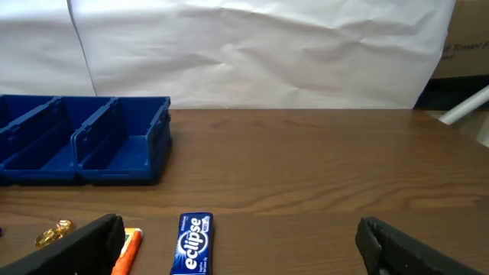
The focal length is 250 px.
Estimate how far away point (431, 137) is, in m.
0.530
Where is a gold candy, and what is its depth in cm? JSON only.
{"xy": [65, 226], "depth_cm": 28.5}
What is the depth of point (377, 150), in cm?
47.5
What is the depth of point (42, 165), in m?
0.393
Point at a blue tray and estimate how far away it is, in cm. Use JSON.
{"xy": [89, 138], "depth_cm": 35.2}
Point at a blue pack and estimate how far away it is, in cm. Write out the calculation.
Location: (192, 262)
Edges: (176, 243), (211, 244)
Size in pixels = sqrt((211 - 176)**2 + (244 - 243)**2) = 35 px
Real size ~ 3.5 cm
Distance = focal length * real size / size in pixels = 250 * 3.5 / 35 = 25.0 cm
